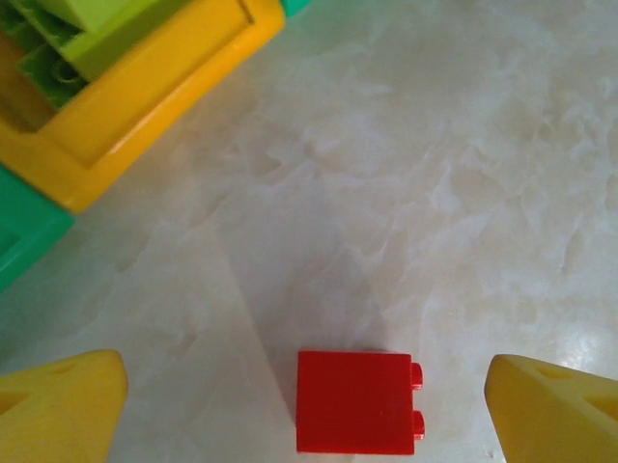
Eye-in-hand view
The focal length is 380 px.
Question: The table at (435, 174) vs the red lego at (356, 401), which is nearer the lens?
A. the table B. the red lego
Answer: B. the red lego

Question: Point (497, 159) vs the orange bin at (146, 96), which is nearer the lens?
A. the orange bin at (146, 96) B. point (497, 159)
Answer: A. the orange bin at (146, 96)

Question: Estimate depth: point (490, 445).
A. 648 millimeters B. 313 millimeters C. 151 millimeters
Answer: C. 151 millimeters

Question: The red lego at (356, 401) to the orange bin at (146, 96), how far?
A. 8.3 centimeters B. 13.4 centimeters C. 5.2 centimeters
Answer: B. 13.4 centimeters

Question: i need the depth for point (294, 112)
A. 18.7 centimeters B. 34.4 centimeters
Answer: A. 18.7 centimeters

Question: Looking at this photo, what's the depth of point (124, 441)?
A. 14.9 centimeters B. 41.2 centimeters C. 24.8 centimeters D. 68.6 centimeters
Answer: A. 14.9 centimeters

